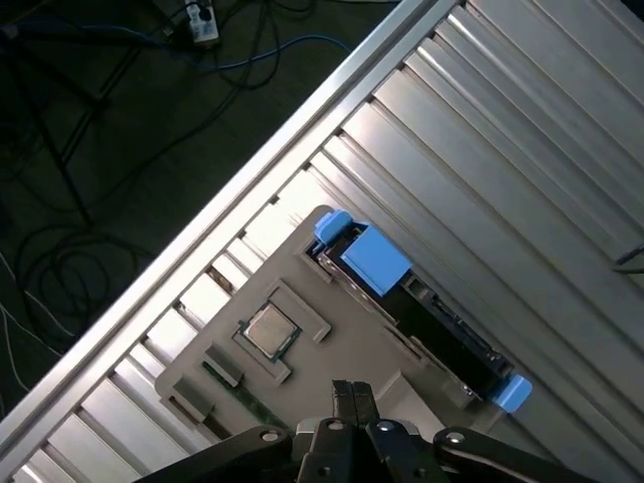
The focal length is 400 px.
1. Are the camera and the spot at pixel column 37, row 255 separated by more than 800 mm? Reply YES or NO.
YES.
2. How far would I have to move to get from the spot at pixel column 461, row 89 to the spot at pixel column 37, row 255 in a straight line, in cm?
125.3 cm.
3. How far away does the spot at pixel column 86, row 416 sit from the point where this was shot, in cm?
32.8 cm.
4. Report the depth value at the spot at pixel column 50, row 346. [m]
1.143 m.
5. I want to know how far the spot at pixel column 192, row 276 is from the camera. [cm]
33.2 cm.
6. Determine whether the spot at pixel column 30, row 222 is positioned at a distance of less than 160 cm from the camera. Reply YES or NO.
YES.
